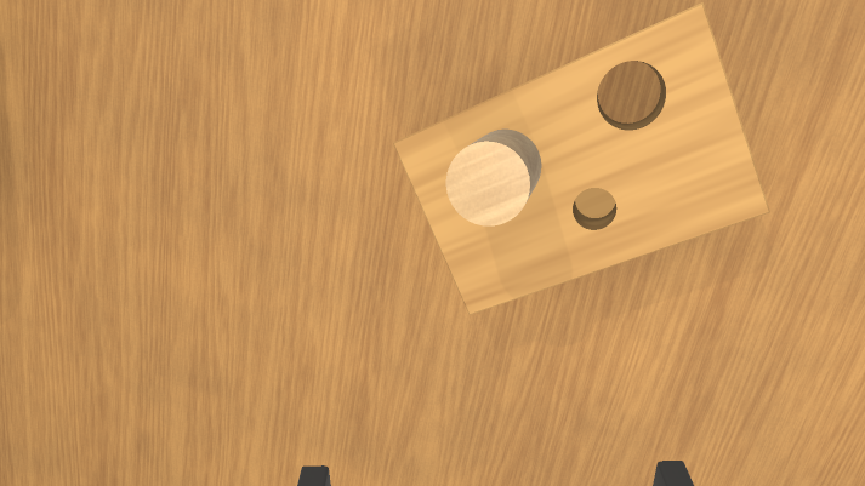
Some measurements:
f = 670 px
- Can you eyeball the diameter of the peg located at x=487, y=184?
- 22 millimetres.
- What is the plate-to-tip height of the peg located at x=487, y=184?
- 32 millimetres.
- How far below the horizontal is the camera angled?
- 69°.
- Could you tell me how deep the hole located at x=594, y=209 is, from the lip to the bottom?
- 16 millimetres.
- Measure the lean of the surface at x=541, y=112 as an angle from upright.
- 90°.
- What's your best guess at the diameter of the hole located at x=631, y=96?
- 19 millimetres.
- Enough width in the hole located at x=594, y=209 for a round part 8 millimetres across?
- Yes.
